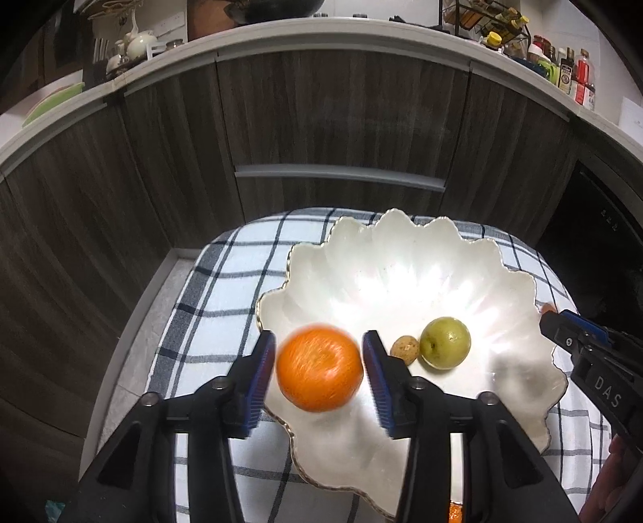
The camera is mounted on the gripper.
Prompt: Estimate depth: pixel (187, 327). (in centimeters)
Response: 23.4 cm

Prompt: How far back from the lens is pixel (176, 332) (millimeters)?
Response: 227 mm

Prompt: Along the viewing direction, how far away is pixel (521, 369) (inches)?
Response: 6.7 in

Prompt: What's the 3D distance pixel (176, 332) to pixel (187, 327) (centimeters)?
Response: 1.3 cm

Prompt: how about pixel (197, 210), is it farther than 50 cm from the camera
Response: yes

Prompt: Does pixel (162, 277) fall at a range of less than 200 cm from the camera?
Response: yes

